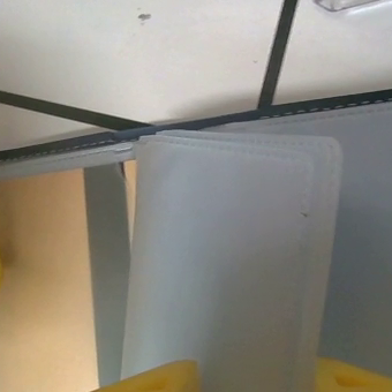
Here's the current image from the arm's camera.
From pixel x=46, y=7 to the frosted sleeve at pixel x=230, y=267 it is 11 centimetres.
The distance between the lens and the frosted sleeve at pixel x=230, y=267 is 10 centimetres.
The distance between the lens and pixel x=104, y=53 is 14 centimetres.
